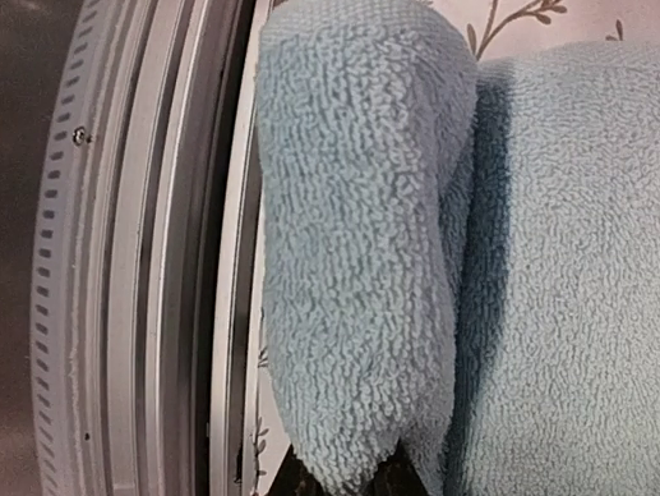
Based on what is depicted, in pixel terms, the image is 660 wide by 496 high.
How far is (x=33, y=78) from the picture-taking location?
246mm

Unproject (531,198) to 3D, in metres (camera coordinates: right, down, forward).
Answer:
(0.046, -0.011, 0.092)

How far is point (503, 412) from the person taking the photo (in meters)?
0.09

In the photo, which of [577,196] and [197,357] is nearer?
[577,196]

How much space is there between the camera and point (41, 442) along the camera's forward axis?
0.702 ft

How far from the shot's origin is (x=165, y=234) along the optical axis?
0.16 meters

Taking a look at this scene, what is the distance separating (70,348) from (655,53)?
26.3 cm

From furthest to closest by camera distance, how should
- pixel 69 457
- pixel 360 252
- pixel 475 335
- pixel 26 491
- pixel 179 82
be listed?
pixel 26 491
pixel 69 457
pixel 179 82
pixel 475 335
pixel 360 252

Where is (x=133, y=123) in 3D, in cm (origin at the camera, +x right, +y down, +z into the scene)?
(-9.0, -5.6, 17.9)

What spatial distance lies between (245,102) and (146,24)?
0.08 meters

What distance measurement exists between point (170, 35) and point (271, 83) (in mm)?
128

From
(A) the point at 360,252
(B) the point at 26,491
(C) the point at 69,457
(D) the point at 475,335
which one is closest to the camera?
(A) the point at 360,252

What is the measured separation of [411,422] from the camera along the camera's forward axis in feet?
0.25

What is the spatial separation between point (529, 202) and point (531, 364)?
0.04m

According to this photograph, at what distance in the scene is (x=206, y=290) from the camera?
175 millimetres

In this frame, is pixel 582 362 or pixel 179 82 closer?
pixel 582 362

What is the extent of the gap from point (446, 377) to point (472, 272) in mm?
29

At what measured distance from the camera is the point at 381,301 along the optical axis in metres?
0.07

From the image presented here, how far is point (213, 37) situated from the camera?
16.7cm

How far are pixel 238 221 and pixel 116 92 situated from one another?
0.10 meters

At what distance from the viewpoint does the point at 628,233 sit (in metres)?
0.08

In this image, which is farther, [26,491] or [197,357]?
[26,491]

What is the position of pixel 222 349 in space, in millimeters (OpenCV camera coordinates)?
(-43, 41, 169)
